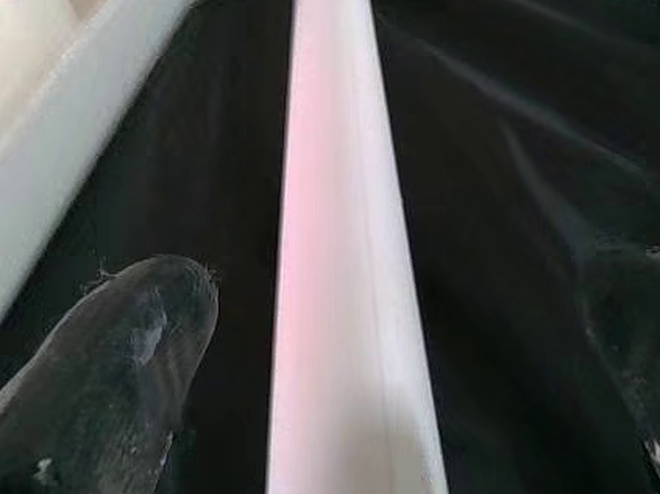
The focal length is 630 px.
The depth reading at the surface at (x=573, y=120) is 22 centimetres.
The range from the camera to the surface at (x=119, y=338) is 7 centimetres.
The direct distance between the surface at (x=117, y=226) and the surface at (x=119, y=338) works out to 14 centimetres.
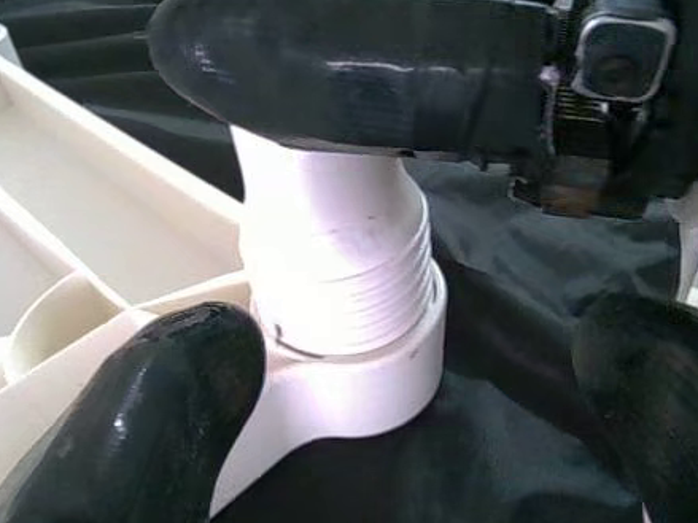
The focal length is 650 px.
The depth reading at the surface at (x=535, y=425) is 22 centimetres.
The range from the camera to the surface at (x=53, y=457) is 6 centimetres.
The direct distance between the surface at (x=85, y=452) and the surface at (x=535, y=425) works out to 19 centimetres.
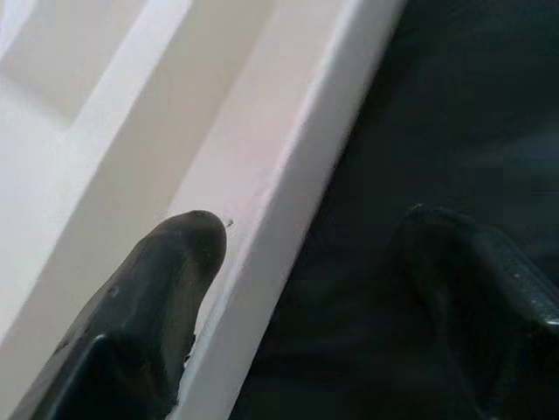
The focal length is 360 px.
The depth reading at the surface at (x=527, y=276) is 6 centimetres.
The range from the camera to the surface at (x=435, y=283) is 8 centimetres.
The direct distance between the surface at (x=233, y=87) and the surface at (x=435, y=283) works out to 12 centimetres.
